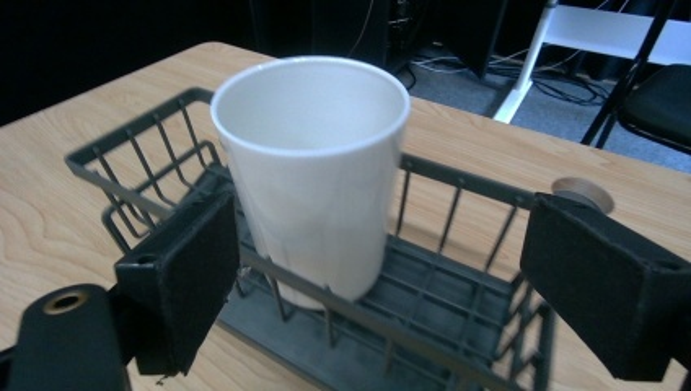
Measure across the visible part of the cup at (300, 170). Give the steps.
True span ≈ 6.1 cm
Edges: (229, 158), (393, 187)
Apparent span = √((393 − 229)² + (187 − 158)²) = 167 px
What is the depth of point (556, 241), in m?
0.080
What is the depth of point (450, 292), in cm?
19.7
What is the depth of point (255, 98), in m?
0.153
